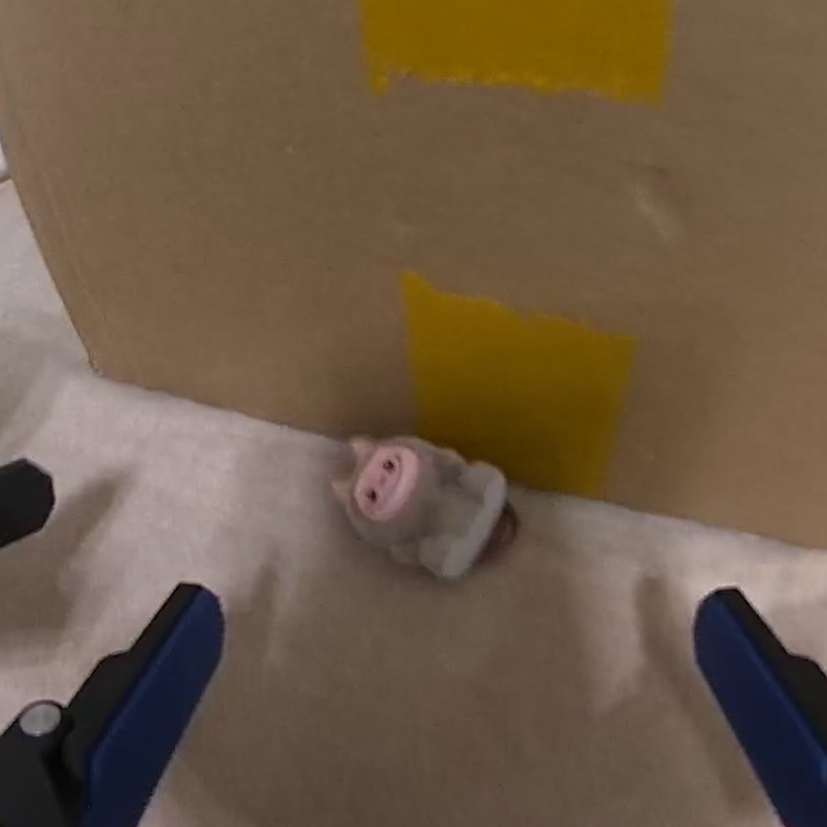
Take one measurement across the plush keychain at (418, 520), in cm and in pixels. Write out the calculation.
Actual span ≈ 2.9 cm
Endpoints: (403, 562), (444, 449)
Apparent span = √((444 − 403)² + (562 − 449)²) = 120 px
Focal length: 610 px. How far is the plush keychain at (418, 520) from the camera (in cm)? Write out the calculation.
Distance = focal length × actual span ÷ apparent span = 610 × 2.9 ÷ 120 = 14.7 cm
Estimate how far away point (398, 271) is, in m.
0.125
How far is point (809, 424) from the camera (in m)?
0.116
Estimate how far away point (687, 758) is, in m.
0.113
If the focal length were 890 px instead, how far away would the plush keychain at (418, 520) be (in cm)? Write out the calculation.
Distance = focal length × actual span ÷ apparent span = 890 × 2.9 ÷ 120 = 21.5 cm
